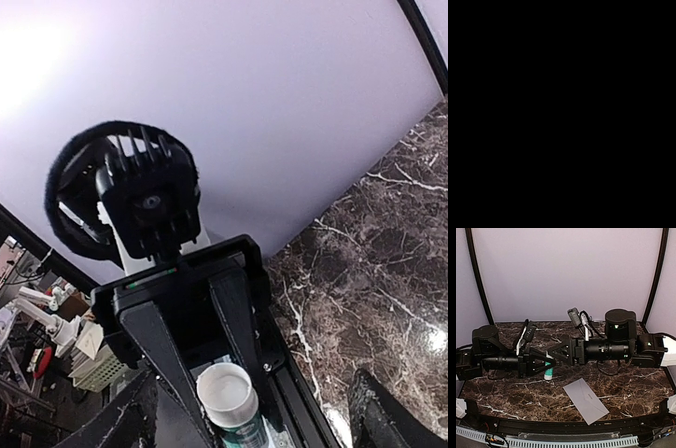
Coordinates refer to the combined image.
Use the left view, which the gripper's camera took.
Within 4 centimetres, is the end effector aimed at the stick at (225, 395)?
yes
